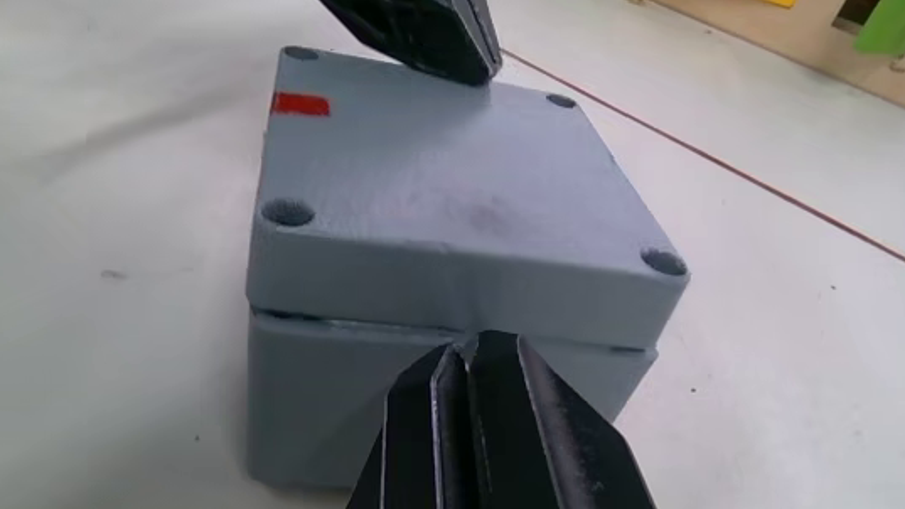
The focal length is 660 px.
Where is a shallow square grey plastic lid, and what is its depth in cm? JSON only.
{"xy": [428, 203], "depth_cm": 10.1}
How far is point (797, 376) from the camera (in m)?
0.17
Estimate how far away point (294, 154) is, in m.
0.10
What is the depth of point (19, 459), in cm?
10.2
